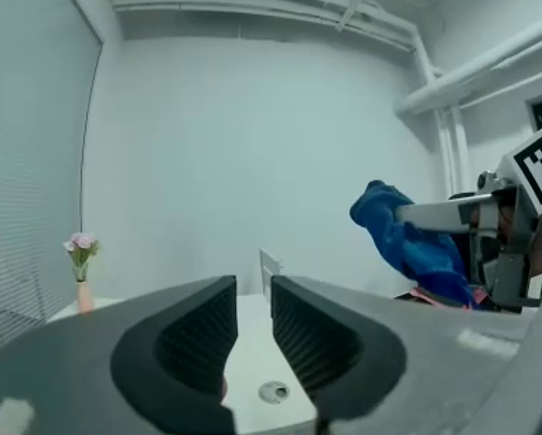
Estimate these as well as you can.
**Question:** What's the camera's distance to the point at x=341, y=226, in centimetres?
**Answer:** Looks like 172.8 centimetres.

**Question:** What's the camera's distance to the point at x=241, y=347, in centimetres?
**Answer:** Looks like 58.6 centimetres.

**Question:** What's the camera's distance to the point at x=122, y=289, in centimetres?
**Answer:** Looks like 128.9 centimetres.

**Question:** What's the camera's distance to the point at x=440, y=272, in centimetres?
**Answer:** Looks like 17.2 centimetres.

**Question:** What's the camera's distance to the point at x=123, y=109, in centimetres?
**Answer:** Looks like 123.1 centimetres.

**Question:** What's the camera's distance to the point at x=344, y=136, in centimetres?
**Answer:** Looks like 172.1 centimetres.

